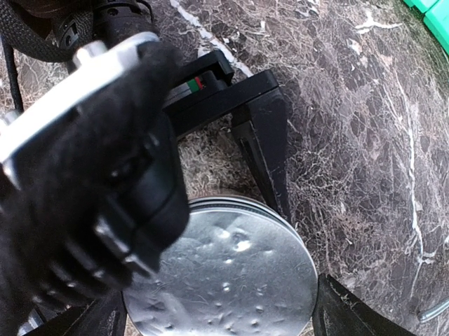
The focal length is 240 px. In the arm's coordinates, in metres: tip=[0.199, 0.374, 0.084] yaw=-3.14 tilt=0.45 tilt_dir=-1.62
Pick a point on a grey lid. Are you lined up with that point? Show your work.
Grey lid: at (237, 276)
Where the gripper would land: (218, 290)
Error right in the picture ≈ 0.007 m
Error up in the picture ≈ 0.011 m
Picture right, in the arm's axes = (cos(yaw), sin(yaw)) = (cos(-3.14), sin(-3.14)) = (-1.000, -0.002)
Picture up, in the arm's axes = (-sin(yaw), cos(yaw)) = (0.002, -1.000)
Move = error right × picture right + error up × picture up = 0.007 × (-1.000, -0.002) + 0.011 × (0.002, -1.000) = (-0.007, -0.011) m
Goal = tip + move = (0.199, 0.374) + (-0.007, -0.011) = (0.192, 0.363) m
Length of the move = √((-0.007)² + (-0.011)²) = 0.013 m
Lined up (within 0.02 m)? 0.013 < 0.02, so yes
